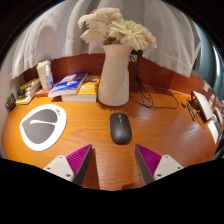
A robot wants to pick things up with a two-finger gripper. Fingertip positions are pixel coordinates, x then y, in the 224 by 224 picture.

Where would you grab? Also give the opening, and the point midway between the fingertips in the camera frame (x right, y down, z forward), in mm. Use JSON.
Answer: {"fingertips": [[105, 128], [132, 128]], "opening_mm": 80, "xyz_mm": [22, 48, 248]}

